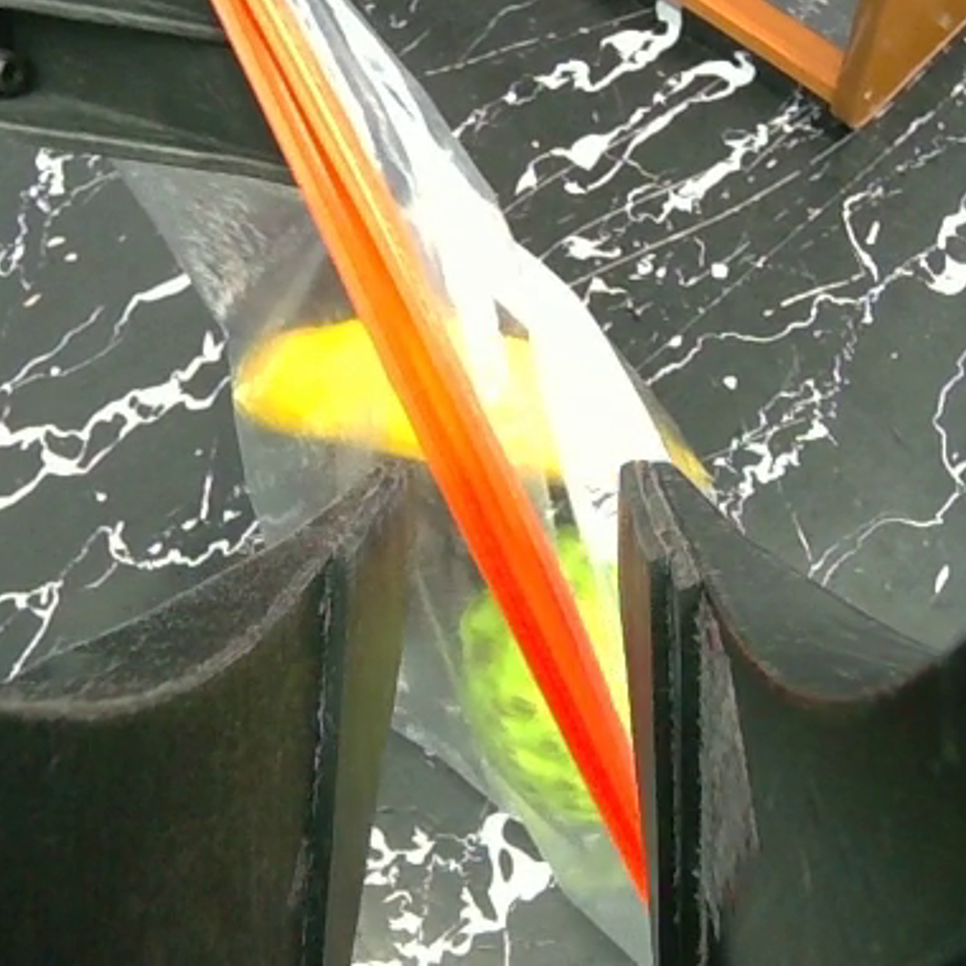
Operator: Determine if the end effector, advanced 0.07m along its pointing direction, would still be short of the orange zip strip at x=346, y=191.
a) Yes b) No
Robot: b) No
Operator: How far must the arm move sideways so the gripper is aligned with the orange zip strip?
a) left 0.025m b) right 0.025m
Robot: a) left 0.025m
